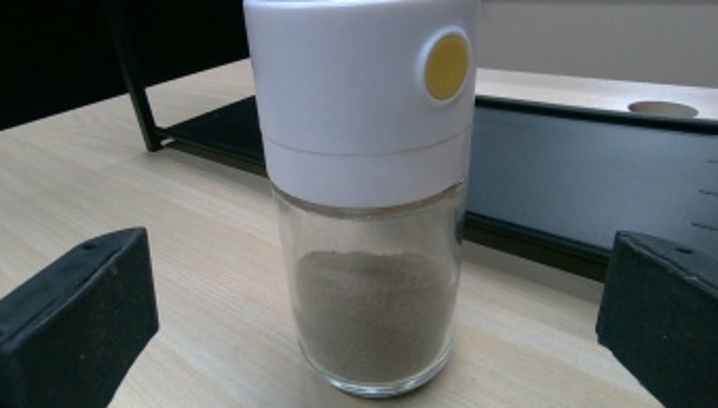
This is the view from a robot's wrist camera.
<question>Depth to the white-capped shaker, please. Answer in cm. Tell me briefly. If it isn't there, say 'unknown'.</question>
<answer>Roughly 11.7 cm from the viewpoint.</answer>
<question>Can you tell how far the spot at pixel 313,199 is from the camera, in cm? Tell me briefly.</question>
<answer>About 12.4 cm from the camera.</answer>
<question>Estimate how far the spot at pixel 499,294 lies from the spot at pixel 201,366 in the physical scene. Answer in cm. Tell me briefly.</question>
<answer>~13.4 cm</answer>
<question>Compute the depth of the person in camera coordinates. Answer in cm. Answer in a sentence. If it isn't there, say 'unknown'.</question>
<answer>unknown</answer>
